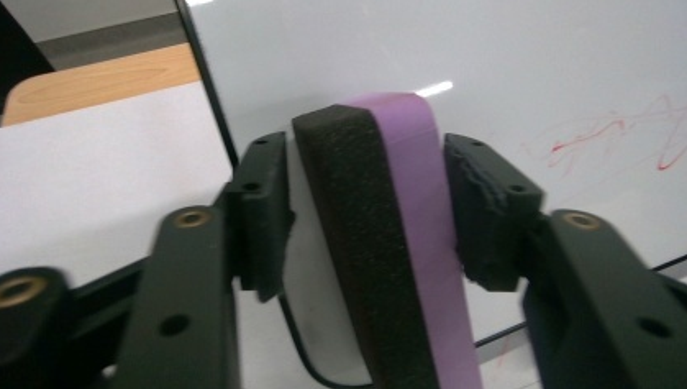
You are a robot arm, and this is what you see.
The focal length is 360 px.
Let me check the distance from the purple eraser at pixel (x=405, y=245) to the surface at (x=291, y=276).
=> 5.8 centimetres
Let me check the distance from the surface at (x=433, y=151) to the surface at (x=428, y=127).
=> 0.6 centimetres
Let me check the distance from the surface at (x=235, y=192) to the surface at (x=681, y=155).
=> 20.2 centimetres
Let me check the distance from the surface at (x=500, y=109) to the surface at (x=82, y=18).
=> 178.4 centimetres
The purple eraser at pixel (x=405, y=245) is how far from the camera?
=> 9.2 centimetres
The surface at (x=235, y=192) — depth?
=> 8.0 centimetres
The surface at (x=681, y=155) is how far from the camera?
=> 16.6 centimetres
